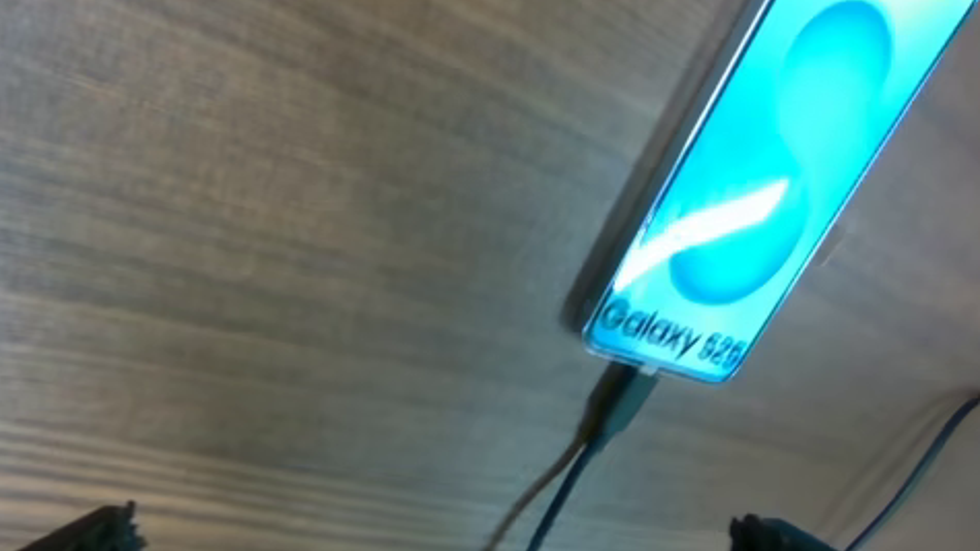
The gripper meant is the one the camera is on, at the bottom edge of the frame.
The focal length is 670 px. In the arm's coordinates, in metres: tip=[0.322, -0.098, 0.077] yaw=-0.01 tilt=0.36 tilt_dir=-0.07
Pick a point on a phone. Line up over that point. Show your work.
Phone: at (859, 5)
Spot straight below the gripper: (322, 285)
Gap right in the picture ≈ 0.149 m
Gap up in the picture ≈ 0.065 m
Picture right, in the arm's axes = (cos(yaw), sin(yaw)) = (cos(-0.01), sin(-0.01)) = (1.000, -0.010)
Picture up, in the arm's axes = (-sin(yaw), cos(yaw)) = (0.010, 1.000)
Move = gap right × picture right + gap up × picture up = 0.149 × (1.000, -0.010) + 0.065 × (0.010, 1.000) = (0.150, 0.064) m
Goal = tip + move = (0.322, -0.098) + (0.150, 0.064) = (0.472, -0.034) m
Distance to move = √(0.150² + 0.064²) = 0.163 m
Lined up already (within 0.02 m)? 0.163 ≥ 0.02, so no
